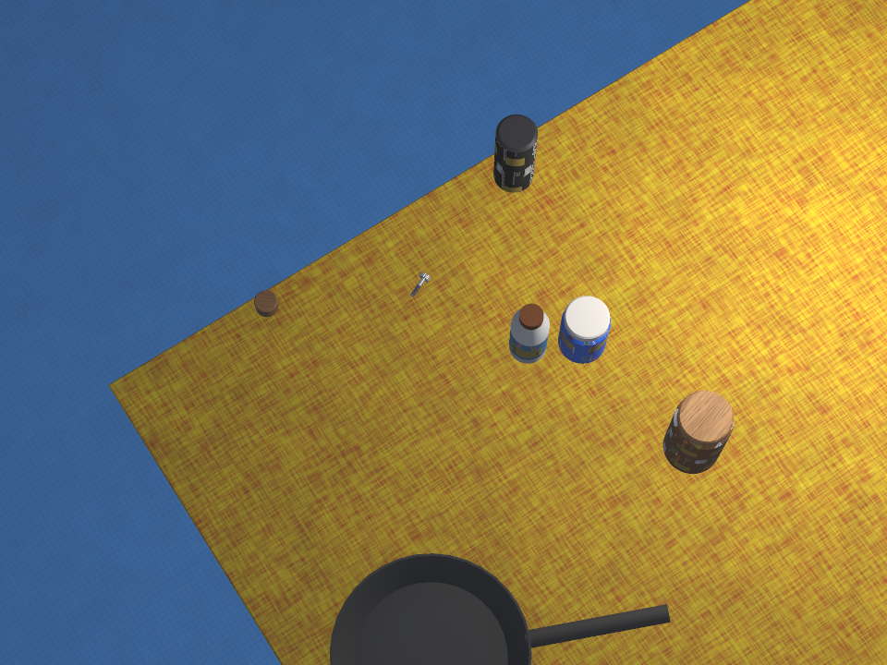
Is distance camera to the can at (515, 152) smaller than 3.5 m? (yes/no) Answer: yes
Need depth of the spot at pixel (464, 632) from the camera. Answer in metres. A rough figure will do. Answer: 2.2
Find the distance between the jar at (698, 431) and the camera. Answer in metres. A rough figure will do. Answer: 2.1
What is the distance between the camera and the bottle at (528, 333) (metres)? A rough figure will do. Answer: 2.2
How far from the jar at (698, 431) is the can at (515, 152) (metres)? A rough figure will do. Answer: 0.4
